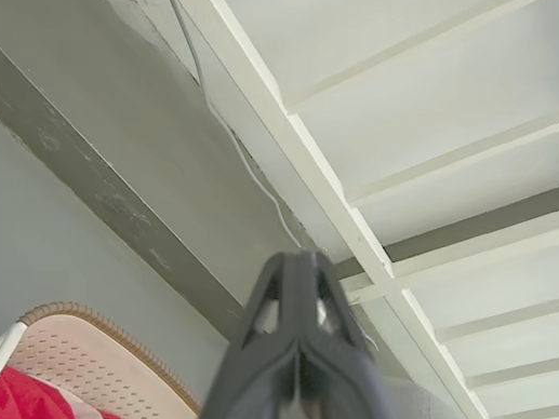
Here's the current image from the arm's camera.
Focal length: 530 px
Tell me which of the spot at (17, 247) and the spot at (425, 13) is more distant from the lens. spot at (425, 13)
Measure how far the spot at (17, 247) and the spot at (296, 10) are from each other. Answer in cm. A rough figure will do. 60
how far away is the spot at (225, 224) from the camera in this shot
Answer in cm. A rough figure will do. 86
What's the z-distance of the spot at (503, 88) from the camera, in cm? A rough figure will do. 99
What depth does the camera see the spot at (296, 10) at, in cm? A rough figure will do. 93
